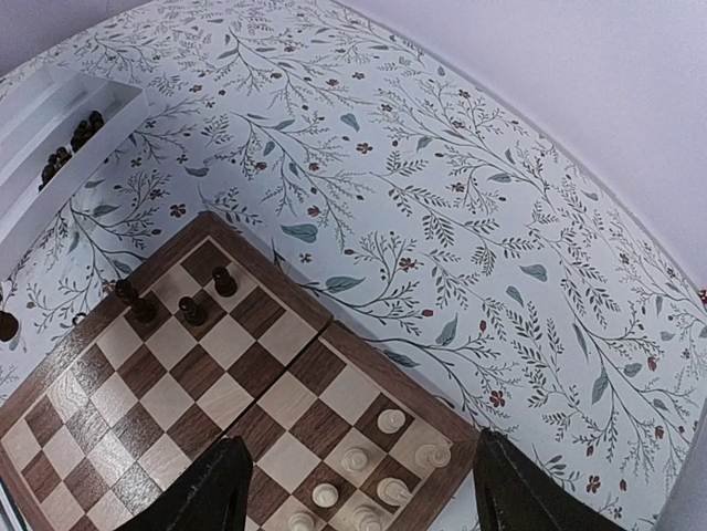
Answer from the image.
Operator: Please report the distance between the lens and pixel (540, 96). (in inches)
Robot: 17.6 in
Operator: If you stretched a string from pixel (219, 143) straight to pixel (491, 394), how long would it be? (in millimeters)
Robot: 357 mm
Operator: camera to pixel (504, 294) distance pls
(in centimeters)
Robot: 32.1 cm
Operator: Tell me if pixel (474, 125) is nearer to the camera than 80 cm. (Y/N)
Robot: Y
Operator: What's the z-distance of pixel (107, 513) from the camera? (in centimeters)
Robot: 17.5 cm
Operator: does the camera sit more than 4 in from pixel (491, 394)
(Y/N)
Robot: Y
